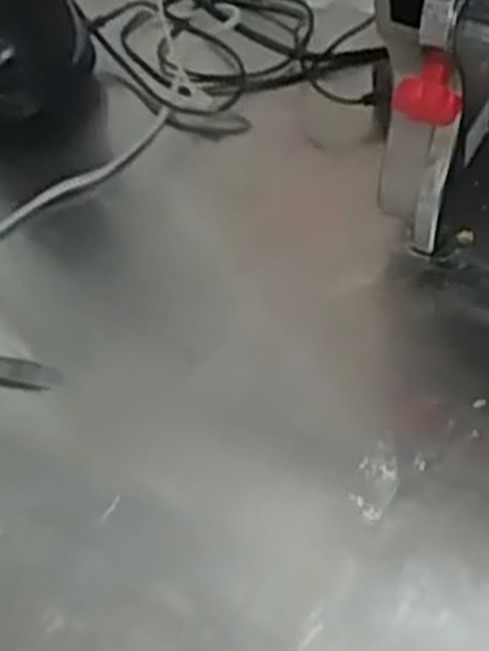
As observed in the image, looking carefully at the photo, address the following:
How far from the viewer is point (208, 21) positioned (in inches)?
31.11

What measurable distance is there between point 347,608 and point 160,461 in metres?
0.462

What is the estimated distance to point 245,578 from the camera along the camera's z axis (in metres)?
0.528

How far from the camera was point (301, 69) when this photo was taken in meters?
0.776

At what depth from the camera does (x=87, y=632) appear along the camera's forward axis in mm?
515

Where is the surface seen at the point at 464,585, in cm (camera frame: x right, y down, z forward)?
(11.5, 13.6, 50.8)

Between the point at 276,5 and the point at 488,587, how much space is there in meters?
0.514

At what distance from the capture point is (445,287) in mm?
638

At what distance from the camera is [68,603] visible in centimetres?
52.5

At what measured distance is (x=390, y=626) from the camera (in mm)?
499

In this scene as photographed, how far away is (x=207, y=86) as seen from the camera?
78.5cm

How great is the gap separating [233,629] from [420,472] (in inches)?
5.30

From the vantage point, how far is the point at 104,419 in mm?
936

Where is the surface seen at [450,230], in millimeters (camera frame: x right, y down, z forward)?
(135, -62, 662)

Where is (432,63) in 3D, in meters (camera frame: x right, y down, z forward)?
(0.097, -0.133, 0.531)
